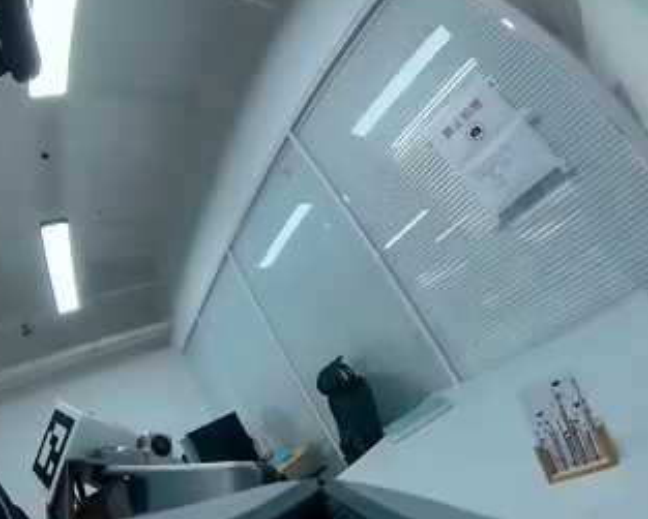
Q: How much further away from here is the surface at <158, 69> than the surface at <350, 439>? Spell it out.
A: eighty-nine centimetres
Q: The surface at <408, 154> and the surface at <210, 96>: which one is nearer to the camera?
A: the surface at <408, 154>
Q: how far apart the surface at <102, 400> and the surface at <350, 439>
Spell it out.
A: three hundred seventy-three centimetres
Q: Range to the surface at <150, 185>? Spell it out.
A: three hundred nineteen centimetres
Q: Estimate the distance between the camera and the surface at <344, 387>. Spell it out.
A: one hundred sixty centimetres
